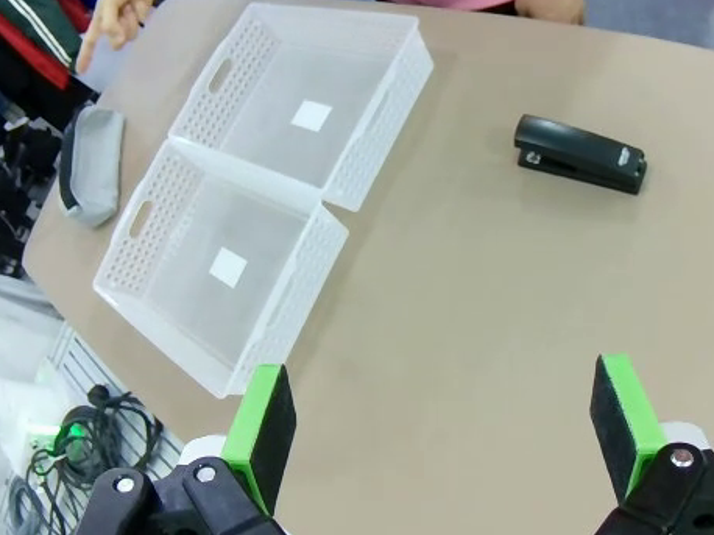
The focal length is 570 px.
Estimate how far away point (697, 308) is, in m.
0.423
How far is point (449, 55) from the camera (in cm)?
62.7
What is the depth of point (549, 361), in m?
0.456
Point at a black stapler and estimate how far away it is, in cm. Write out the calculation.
Position in the image: (552, 147)
Opposite edges: (514, 138), (646, 170)
Apparent span = √((646 − 514)² + (170 − 138)²) = 136 px
Real span ≈ 11.8 cm
Distance from the camera = focal length × real span ÷ apparent span = 570 × 11.8 ÷ 136 = 49.5 cm
